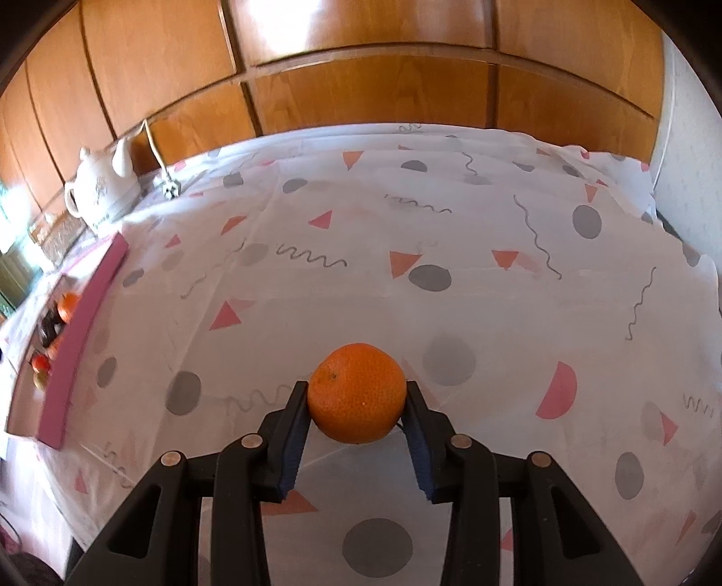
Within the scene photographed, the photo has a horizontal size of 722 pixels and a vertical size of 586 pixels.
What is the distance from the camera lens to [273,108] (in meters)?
0.35

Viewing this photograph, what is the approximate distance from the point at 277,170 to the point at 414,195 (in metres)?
0.17

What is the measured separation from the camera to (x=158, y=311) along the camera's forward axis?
201 millimetres

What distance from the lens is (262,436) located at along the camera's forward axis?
7.8 centimetres

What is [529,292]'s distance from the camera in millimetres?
169

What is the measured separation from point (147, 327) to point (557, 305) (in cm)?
32.4

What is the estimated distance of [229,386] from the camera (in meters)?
0.15

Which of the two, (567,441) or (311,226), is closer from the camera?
(567,441)

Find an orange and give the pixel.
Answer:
(357, 392)

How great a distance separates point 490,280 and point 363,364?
130mm

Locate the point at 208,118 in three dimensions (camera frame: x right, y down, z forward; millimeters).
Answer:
(-267, -357, 359)

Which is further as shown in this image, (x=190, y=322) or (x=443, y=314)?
(x=190, y=322)

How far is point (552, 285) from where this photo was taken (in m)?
0.17

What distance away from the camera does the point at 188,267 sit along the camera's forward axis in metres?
0.23

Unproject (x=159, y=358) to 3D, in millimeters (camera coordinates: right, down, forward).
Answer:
(-147, 33, 170)

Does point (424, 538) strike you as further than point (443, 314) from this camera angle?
No

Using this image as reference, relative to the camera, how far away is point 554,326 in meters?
0.15

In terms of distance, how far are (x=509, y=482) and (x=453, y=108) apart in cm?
45.9
